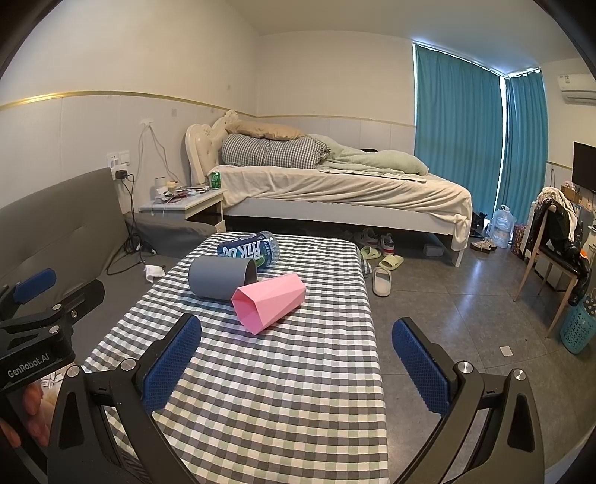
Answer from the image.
farther from camera (the blue-labelled bottle vs the pink faceted plastic cup at 261,303):
the blue-labelled bottle
object length the pink faceted plastic cup at 261,303:
0.108 m
estimated width of the pink faceted plastic cup at 261,303:
0.058 m
the plain grey cylindrical cup at 214,278 range from camera:
0.334 m
